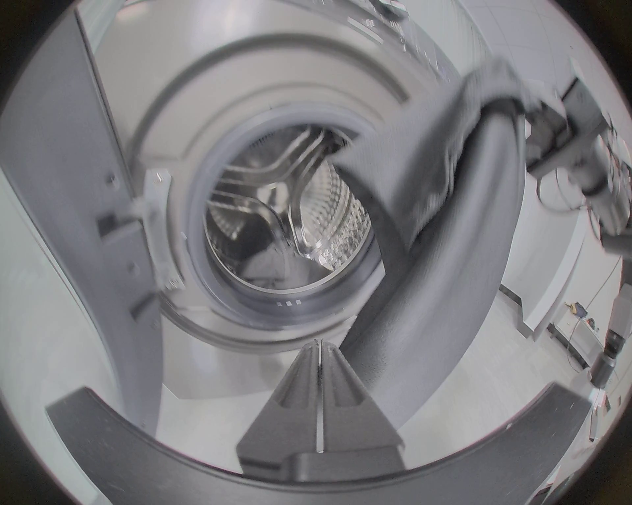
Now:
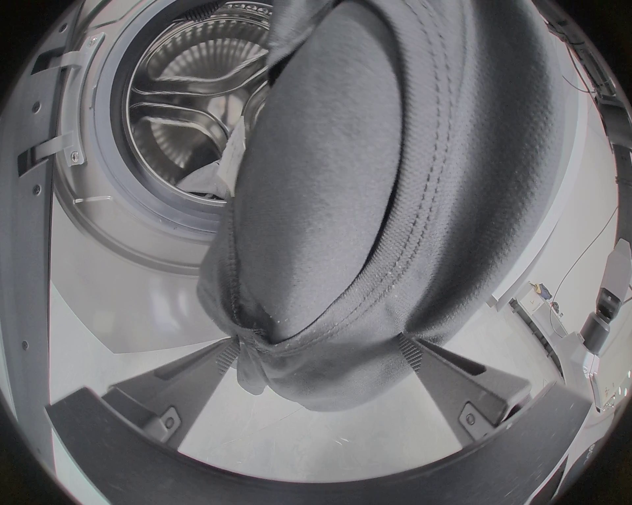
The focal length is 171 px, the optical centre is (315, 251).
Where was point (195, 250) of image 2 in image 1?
[271, 335]
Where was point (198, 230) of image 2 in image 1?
[275, 323]
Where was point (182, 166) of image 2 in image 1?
[235, 237]
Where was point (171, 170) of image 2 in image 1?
[229, 244]
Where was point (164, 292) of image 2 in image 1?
[242, 361]
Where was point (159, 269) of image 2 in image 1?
[242, 348]
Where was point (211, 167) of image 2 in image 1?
[269, 254]
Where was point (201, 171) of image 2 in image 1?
[262, 257]
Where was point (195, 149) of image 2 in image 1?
[249, 228]
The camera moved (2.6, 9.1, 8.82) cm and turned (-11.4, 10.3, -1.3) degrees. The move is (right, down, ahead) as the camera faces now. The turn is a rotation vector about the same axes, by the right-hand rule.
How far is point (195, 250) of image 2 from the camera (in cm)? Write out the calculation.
In image 1: (271, 335)
Lens distortion: too large to triangulate
Estimated depth ≈ 19.8 cm
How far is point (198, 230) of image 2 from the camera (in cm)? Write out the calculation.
In image 1: (275, 323)
Lens distortion: too large to triangulate
Estimated depth ≈ 18.6 cm
